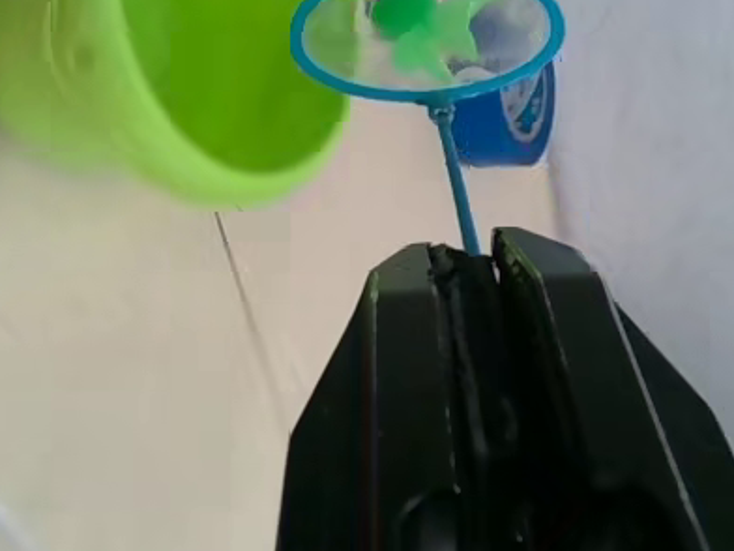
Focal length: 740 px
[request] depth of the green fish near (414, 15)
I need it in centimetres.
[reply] ~18.7 centimetres
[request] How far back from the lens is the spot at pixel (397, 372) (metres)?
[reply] ~0.065 metres
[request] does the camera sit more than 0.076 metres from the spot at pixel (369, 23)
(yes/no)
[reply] yes
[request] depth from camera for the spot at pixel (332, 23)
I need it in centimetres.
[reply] ~18.5 centimetres
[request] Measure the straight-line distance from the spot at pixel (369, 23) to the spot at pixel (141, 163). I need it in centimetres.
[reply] ~6.8 centimetres
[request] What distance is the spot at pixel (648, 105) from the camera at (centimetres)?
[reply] ~56.8 centimetres
